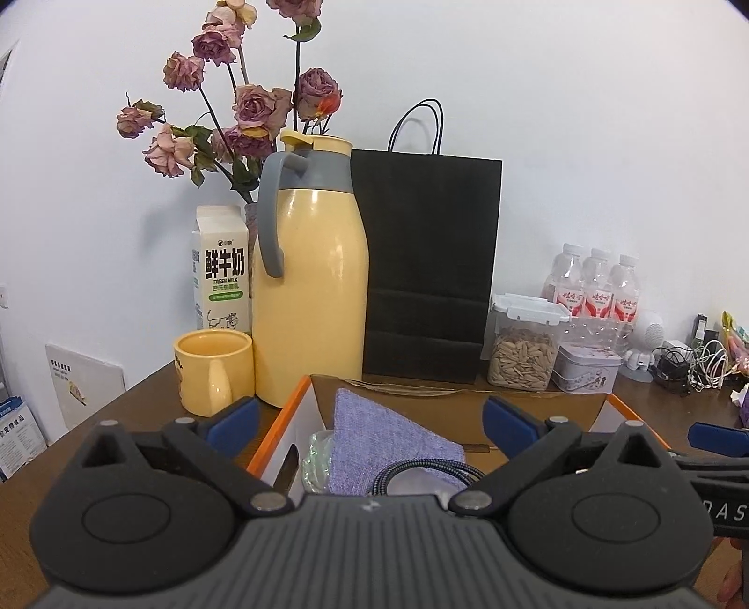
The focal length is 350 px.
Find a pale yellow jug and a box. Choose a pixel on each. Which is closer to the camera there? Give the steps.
Pale yellow jug: pixel (310, 258), depth ≈ 35.5 cm
Box: pixel (219, 237), depth ≈ 44.3 cm
Compare the depths: 35.5 < 44.3
Closer: pale yellow jug
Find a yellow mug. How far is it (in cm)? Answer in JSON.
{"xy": [214, 362], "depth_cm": 33.1}
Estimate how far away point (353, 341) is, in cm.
41.1
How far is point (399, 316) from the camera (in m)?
0.51
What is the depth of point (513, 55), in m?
0.48
